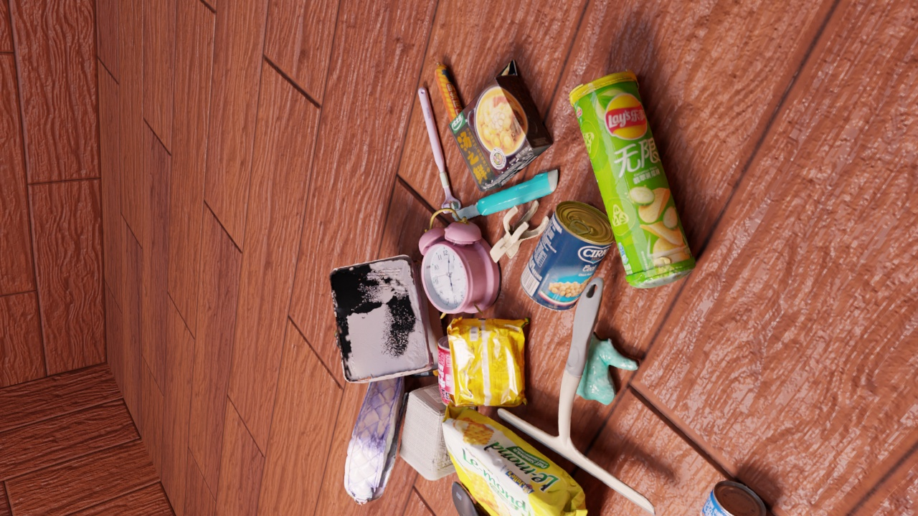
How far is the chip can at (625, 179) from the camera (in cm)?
68.3
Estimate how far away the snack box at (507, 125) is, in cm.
84.1
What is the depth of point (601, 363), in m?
0.77
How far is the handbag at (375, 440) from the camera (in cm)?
107.2
